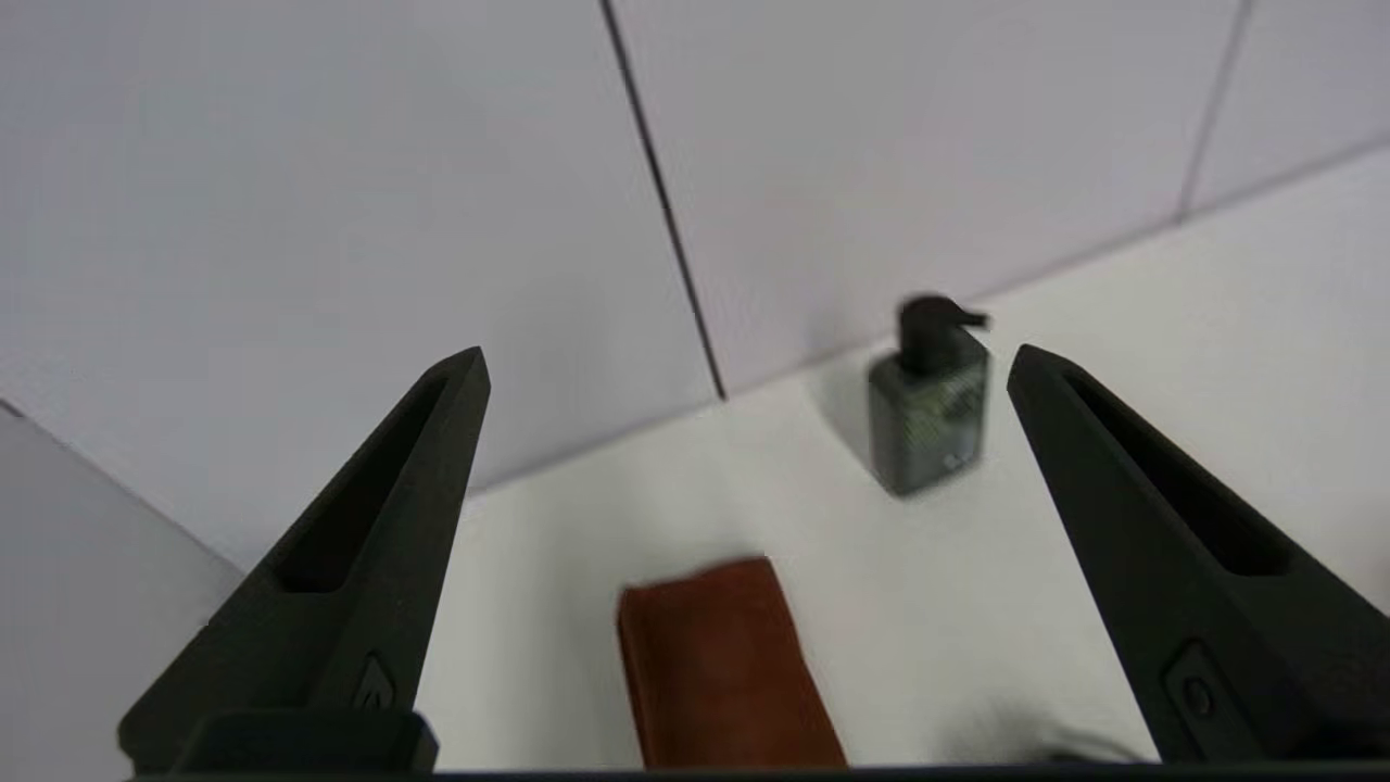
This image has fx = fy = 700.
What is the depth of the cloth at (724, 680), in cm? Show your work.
Physical span ~ 9.6 cm
Endpoints: (631, 706), (804, 659)
Span in pixels = sqrt((804 - 631)**2 + (706 - 659)**2) = 179 px
Depth = focal length * physical span / span in pixels = 700 * 9.6 / 179 = 37.5 cm
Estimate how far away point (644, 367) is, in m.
0.512
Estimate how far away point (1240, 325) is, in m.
0.497
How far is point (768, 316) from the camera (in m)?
0.513
